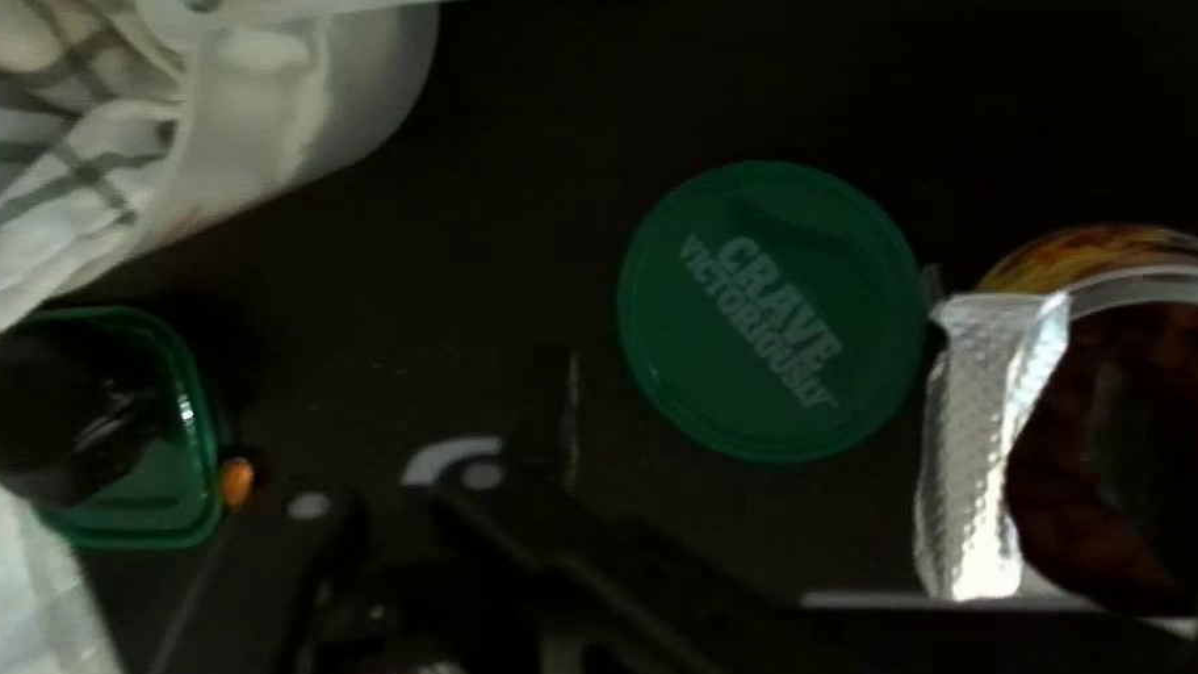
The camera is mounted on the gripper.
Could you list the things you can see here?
There is a round green lid, an opened canister with a peeled-back foil seal, a small green container with something dark in it, a small orange item, a white container with a checked cloth, and part of a black gripper.

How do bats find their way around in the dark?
Many bats use echolocation, making high-pitched calls and listening for the echoes.

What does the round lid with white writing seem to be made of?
Green plastic

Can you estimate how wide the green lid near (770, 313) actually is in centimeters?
8.7 cm

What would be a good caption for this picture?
A gripper reaches over a dark surface scattered with a canister, its foil seal peeled back, and other small items.

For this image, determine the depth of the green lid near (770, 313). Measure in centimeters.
27.2 cm

